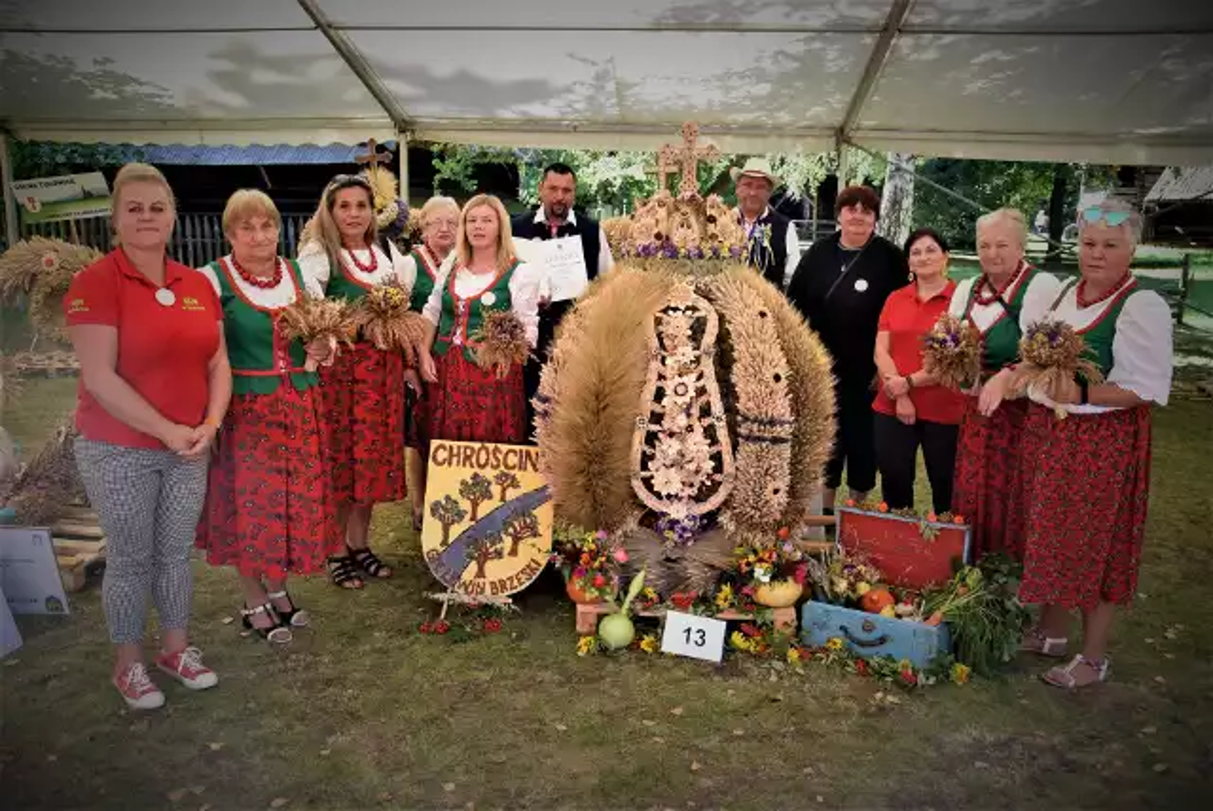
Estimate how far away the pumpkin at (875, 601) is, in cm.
371.1
